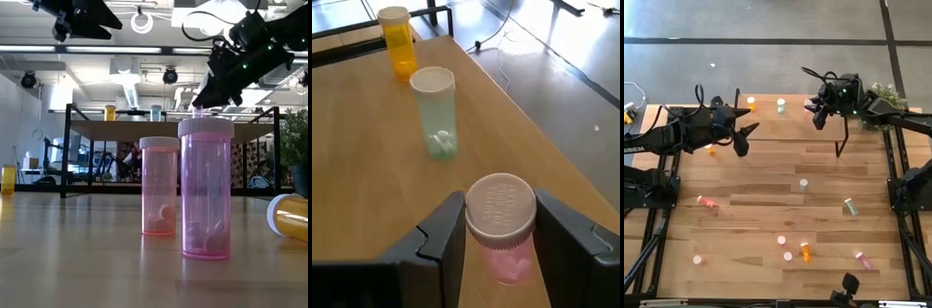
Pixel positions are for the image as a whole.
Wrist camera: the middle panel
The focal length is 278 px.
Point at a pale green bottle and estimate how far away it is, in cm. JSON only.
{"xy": [434, 113], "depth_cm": 17.0}
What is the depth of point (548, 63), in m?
2.06
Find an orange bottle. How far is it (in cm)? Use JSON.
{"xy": [398, 39], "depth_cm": 23.9}
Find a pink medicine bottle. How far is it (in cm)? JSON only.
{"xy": [500, 224], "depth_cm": 9.1}
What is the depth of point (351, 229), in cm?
16.9
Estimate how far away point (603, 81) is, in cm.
189.9
